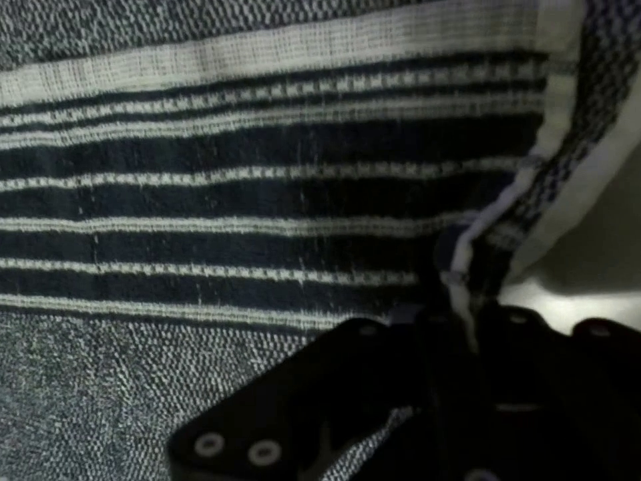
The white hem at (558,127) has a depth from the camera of 13 cm.
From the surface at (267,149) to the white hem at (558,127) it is 9 cm.
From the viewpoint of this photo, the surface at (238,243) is 19 cm away.
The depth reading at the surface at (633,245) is 15 cm.
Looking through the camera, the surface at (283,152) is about 17 cm away.
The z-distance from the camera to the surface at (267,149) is 17 cm.
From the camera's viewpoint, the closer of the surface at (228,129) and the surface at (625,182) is the surface at (625,182).
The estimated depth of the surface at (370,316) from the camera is 17 cm.
